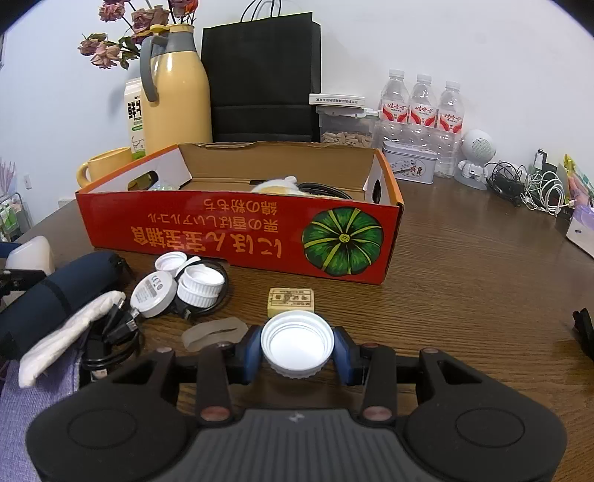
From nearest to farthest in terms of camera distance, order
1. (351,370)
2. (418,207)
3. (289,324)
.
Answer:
(351,370), (289,324), (418,207)

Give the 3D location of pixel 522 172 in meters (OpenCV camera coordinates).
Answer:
(0.503, -0.212, 0.437)

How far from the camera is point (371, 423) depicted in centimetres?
5.3

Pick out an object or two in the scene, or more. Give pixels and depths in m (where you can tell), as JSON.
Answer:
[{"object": "wire shelf rack", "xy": [10, 218]}, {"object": "dark wood-grain counter", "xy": [463, 259], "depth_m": 0.255}, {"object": "plain white wall", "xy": [426, 41]}]

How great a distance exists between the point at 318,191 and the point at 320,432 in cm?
33.9

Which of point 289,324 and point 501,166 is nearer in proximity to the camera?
point 289,324

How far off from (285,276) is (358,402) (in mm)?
120

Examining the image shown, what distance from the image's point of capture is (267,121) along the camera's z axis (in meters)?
0.497

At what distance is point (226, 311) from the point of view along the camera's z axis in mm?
191

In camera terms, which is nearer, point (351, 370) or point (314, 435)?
point (314, 435)

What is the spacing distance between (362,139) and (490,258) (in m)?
0.319

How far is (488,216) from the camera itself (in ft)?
1.192

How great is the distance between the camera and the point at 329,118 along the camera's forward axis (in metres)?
0.455

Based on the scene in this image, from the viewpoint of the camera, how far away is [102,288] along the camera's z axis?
0.579 feet

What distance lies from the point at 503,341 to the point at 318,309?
0.150 m

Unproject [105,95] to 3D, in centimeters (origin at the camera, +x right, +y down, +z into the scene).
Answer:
(-63.7, -57.1, 61.3)

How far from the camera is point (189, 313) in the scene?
0.559 feet

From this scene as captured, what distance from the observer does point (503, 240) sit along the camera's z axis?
0.298m
